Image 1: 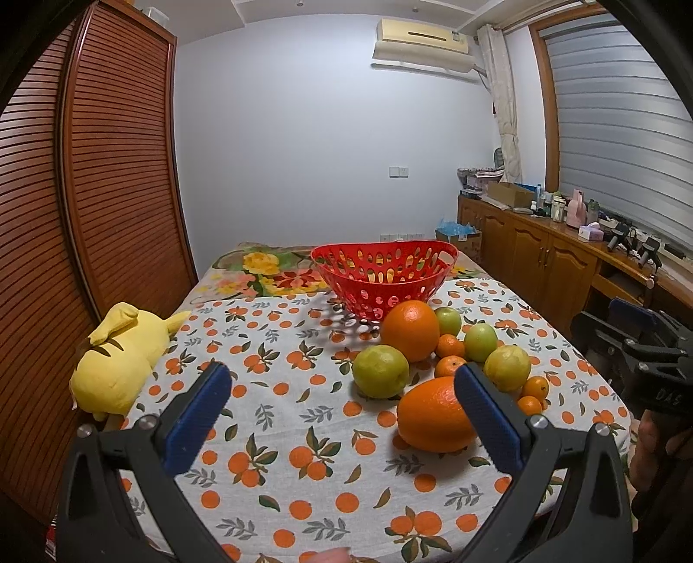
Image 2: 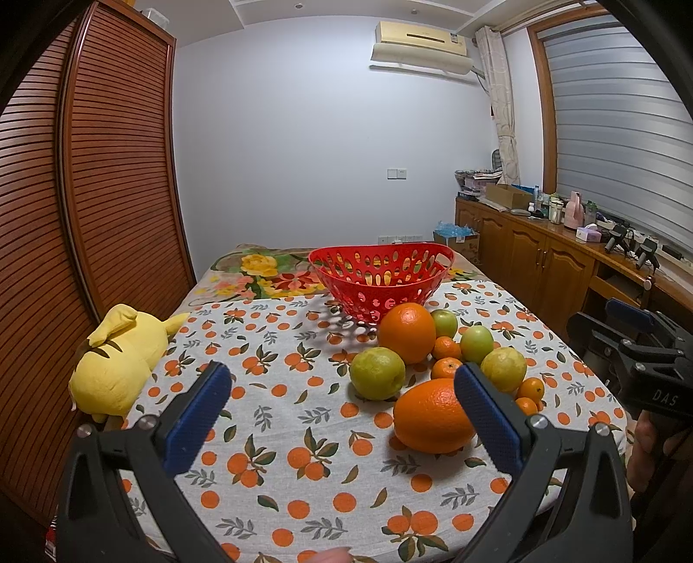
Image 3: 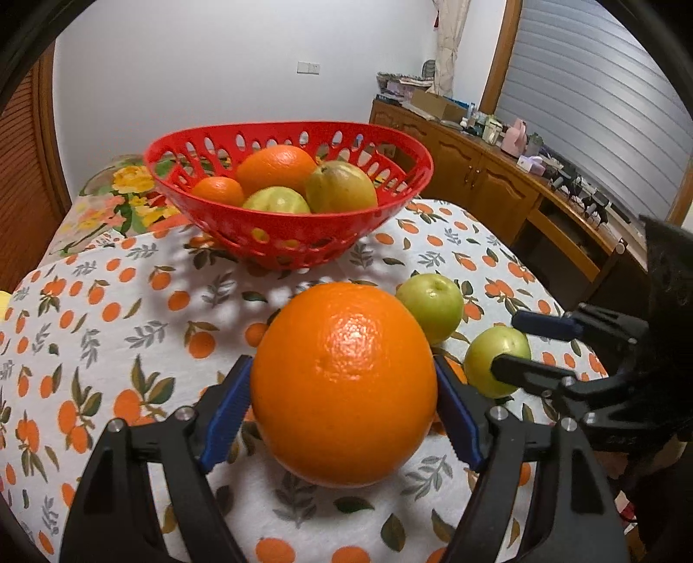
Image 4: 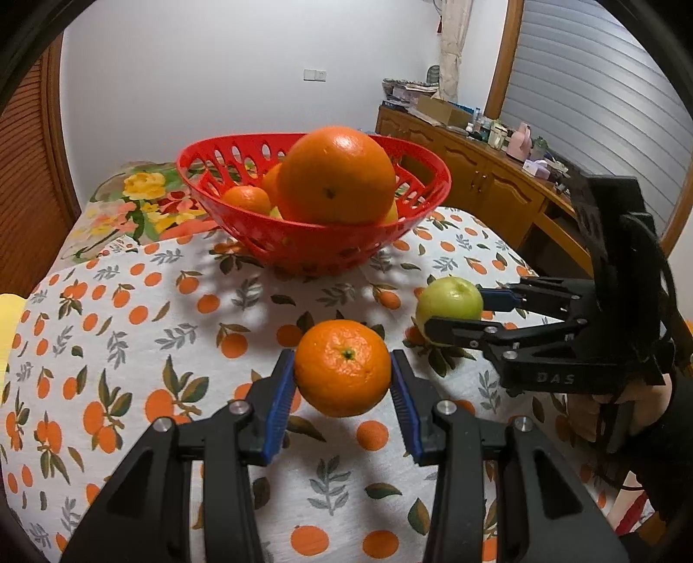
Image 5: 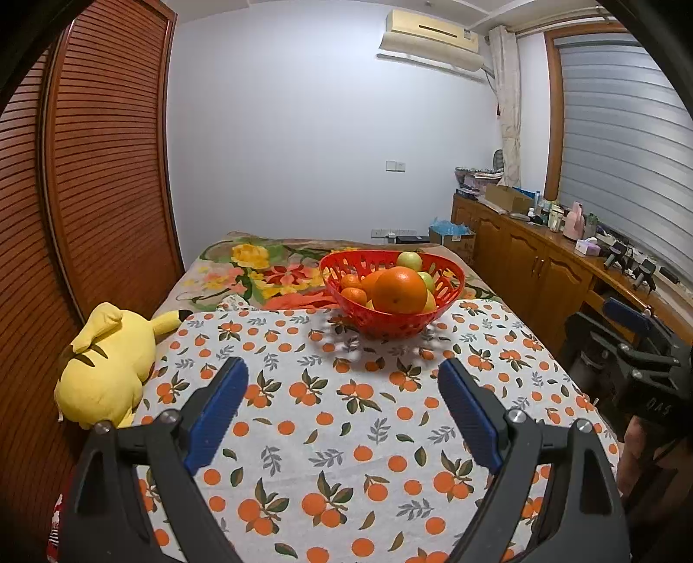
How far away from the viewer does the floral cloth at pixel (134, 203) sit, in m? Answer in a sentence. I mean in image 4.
I'd estimate 0.74 meters.
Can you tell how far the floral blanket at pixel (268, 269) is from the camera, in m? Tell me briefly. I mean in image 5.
About 1.27 meters.
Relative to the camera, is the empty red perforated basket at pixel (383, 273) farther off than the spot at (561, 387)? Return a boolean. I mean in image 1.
True
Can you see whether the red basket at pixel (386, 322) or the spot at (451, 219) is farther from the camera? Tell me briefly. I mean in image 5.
Probably the spot at (451, 219).
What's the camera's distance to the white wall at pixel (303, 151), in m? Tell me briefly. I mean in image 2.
Estimated at 1.98 meters.
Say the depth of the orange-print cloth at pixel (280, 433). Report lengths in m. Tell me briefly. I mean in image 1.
Depth: 0.25 meters.
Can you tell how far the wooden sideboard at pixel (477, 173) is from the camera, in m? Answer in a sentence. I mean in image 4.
The camera is 1.25 meters from the wooden sideboard at pixel (477, 173).
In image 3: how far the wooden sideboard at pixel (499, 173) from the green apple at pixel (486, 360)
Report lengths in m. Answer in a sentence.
I'd say 1.32 meters.
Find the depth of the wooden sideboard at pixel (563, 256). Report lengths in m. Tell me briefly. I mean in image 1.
Roughly 1.09 meters.
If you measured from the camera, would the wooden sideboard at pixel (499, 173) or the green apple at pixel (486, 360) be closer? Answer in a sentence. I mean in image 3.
The green apple sits closer.
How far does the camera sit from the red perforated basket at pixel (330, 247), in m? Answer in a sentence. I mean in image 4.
I'd estimate 0.17 meters.
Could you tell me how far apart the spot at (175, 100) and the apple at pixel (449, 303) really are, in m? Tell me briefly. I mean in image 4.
Straight line: 2.08 meters.
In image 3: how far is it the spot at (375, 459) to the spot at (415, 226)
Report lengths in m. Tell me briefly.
Around 0.29 meters, point to point.
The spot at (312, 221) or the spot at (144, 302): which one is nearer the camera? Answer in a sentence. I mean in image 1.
The spot at (144, 302) is closest.
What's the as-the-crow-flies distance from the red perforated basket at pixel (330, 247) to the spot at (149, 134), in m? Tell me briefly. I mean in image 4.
Looks like 2.07 meters.
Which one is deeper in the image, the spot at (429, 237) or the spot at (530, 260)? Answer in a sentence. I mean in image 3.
The spot at (530, 260) is farther.
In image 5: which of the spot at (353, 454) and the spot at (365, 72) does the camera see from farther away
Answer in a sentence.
The spot at (365, 72), it's more distant.
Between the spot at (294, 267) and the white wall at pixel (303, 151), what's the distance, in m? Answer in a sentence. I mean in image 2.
The distance is about 1.16 meters.
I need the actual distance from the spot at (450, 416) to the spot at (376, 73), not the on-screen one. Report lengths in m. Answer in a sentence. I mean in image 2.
I'd say 2.46 meters.
